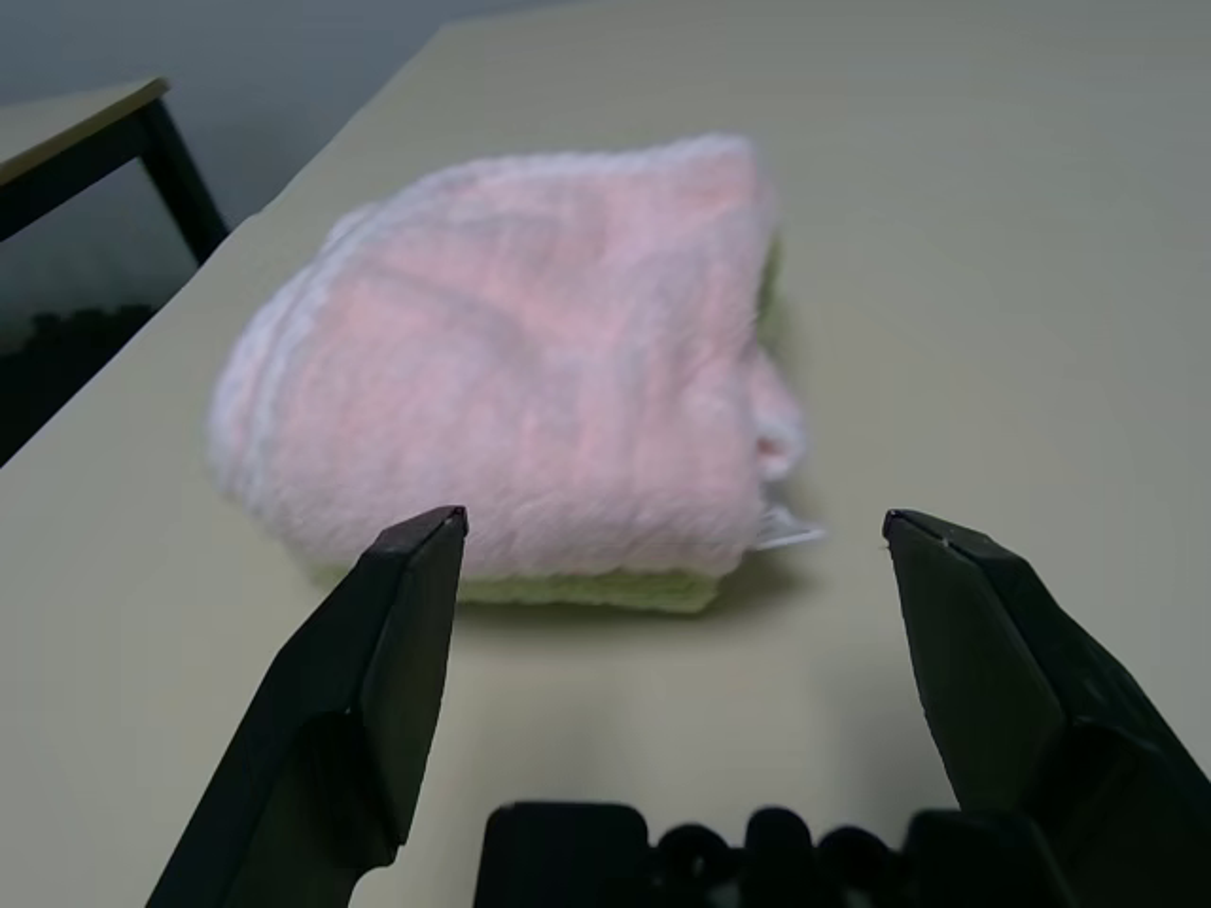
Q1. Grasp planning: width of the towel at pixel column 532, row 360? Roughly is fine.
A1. About 15 cm.

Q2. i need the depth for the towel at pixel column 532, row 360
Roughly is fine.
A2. About 18 cm.

